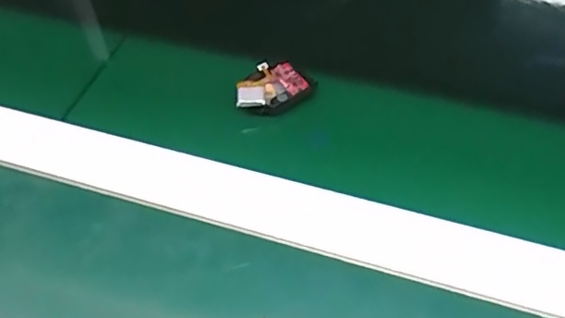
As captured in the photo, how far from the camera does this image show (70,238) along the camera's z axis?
0.310 m

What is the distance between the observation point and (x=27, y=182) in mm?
323

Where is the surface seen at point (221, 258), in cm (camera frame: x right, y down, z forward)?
(-3.4, 5.5, 30.5)

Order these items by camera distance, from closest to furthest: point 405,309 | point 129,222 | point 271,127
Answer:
point 405,309, point 129,222, point 271,127

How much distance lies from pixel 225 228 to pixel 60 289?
0.095 metres

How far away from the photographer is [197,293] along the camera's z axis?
0.969 ft

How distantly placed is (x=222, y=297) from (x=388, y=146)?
0.160 m

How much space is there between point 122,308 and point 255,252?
0.077 m

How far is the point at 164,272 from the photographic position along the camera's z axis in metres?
0.299

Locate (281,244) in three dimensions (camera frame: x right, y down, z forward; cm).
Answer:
(-0.1, 4.8, 31.0)

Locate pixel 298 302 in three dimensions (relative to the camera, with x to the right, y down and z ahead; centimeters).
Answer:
(0.8, 7.5, 28.9)

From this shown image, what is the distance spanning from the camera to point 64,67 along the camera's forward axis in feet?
2.314

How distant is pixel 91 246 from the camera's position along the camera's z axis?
30.9 centimetres

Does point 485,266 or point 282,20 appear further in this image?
point 282,20

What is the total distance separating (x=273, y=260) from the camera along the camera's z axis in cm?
30.5

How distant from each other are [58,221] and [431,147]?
0.241 metres

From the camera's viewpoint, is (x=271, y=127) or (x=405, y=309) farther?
(x=271, y=127)

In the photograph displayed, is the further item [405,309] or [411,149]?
[411,149]

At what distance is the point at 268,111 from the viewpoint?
1.201ft

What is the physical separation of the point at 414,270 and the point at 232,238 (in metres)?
0.101

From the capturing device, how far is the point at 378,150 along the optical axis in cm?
38.4

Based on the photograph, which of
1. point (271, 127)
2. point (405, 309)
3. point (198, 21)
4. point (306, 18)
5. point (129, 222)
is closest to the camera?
point (405, 309)

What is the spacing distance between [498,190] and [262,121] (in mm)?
164
